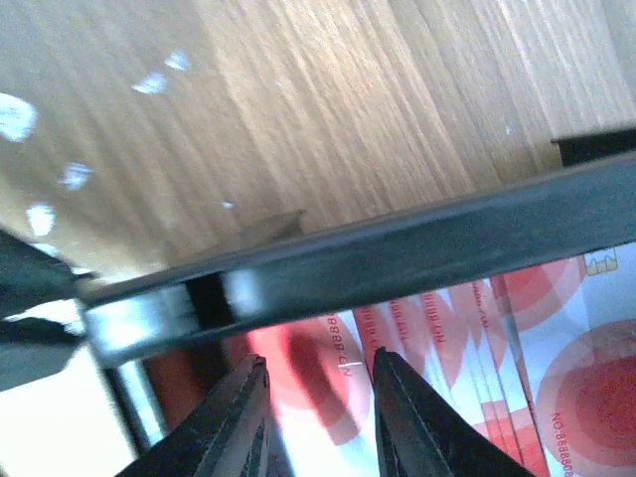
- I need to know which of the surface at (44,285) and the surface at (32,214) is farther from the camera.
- The surface at (32,214).
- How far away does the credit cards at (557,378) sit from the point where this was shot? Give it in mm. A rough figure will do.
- 114mm.
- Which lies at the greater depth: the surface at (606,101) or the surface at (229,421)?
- The surface at (606,101).
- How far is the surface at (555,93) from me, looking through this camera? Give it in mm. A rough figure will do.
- 115mm.
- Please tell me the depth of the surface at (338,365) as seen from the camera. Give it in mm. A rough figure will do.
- 117mm.
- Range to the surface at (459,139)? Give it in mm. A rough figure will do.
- 119mm.
